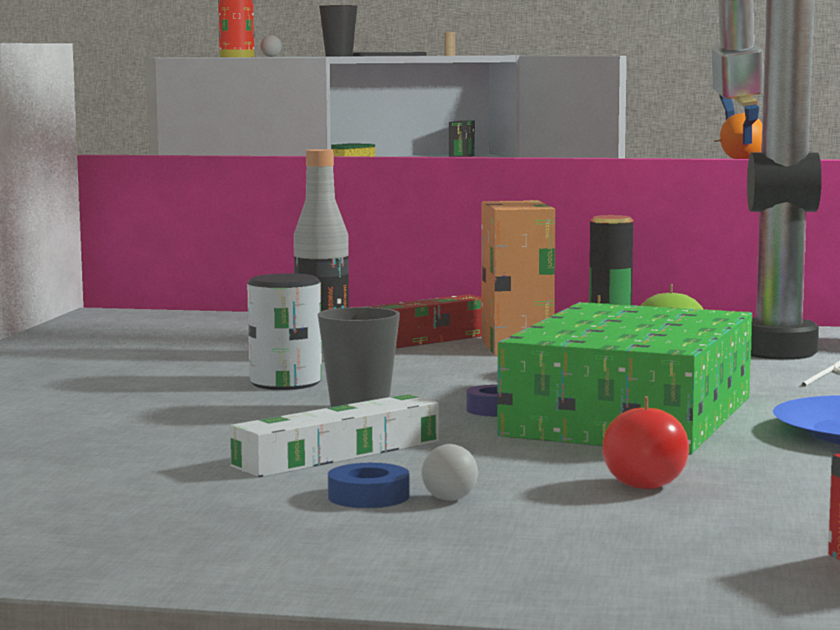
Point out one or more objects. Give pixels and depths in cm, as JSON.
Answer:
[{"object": "ball", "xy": [449, 472], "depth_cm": 119.9}]

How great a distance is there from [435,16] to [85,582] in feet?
13.03

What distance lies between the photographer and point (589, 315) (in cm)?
154.3

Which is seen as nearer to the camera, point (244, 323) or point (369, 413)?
point (369, 413)

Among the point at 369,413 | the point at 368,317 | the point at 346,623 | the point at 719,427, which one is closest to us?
the point at 346,623

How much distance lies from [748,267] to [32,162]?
906 millimetres

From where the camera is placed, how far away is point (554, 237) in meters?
1.77

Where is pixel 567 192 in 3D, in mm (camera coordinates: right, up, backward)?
(189, 157, -2053)

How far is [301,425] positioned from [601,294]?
732mm

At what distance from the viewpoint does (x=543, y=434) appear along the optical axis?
55.29 inches

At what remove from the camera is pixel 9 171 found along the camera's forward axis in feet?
6.31

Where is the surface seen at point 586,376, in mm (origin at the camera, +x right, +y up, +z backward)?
(143, -53, -1381)

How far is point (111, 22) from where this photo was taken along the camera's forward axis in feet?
17.96

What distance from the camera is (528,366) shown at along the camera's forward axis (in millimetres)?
1400

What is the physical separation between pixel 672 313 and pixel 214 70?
63.23 inches

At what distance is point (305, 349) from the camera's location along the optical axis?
5.305 feet

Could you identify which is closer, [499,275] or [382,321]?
[382,321]

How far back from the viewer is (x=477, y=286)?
82.49 inches
